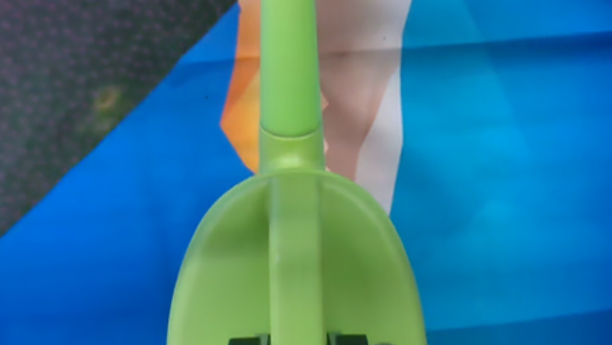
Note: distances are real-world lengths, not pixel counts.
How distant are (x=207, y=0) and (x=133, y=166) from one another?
37.9 cm

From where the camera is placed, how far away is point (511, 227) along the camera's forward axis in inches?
19.55

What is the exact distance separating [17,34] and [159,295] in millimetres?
419

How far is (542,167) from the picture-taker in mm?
484

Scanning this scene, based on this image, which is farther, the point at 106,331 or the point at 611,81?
the point at 106,331

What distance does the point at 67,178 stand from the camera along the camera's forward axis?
19.15 inches

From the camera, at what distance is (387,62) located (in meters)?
0.46

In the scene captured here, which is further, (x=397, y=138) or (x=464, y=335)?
(x=464, y=335)

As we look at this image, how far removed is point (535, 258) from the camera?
503 mm

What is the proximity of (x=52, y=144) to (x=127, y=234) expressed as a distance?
0.39 m

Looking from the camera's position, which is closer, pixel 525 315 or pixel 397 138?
pixel 397 138

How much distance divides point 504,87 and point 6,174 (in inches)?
15.90

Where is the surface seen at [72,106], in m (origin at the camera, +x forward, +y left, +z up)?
(0.121, 0.044, 0.012)

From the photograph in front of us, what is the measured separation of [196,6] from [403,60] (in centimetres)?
35.4

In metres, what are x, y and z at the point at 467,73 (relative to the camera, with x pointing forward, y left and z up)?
(0.464, -0.116, 0.071)

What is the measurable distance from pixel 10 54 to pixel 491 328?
472mm

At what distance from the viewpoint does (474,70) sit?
0.46 metres

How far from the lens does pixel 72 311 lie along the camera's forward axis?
514 millimetres

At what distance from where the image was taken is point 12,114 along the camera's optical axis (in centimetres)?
11.9

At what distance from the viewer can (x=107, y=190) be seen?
1.603 feet

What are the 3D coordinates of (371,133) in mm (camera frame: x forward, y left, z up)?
(476, -49, 29)
